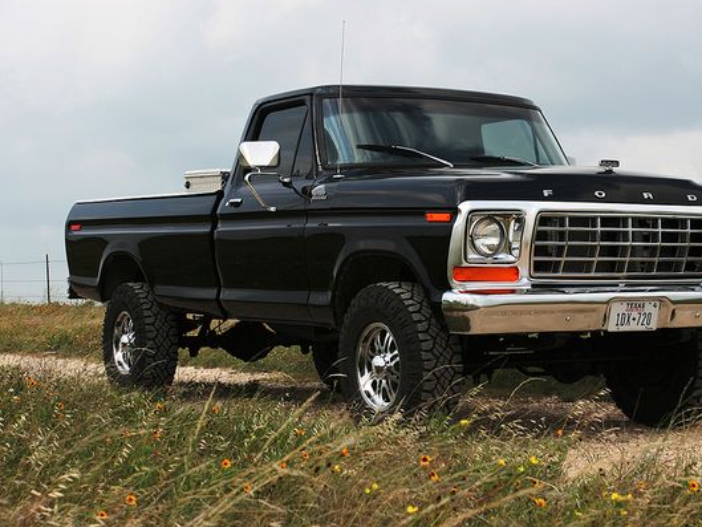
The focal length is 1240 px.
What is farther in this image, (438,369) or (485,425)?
(485,425)

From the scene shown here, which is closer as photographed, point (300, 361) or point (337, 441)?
point (337, 441)

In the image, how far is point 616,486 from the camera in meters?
5.32

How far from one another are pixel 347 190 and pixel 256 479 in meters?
3.01

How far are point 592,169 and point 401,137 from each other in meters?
1.25

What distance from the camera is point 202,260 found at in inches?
362

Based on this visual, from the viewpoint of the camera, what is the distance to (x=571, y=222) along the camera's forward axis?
6.92m

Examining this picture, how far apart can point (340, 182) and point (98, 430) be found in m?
2.32

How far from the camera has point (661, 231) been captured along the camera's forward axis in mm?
7365

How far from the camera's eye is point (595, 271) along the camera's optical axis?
7087 millimetres

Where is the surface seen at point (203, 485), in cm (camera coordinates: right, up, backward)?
(-59, -89, -497)

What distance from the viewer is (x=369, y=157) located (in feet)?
26.2

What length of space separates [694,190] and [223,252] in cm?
331

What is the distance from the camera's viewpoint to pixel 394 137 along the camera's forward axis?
26.5 feet

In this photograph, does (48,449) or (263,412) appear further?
(263,412)

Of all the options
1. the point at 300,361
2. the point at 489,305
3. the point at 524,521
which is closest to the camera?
the point at 524,521

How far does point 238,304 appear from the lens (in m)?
8.80

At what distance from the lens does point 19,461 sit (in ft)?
18.5

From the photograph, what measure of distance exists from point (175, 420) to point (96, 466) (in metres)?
1.34

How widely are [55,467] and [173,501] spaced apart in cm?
71

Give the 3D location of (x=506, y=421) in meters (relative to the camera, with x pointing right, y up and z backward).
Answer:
(1.07, -1.09, -8.57)

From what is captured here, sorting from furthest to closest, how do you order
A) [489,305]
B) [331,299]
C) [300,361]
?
1. [300,361]
2. [331,299]
3. [489,305]

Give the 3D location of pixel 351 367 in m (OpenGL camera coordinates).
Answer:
(0.00, -0.61, -7.35)
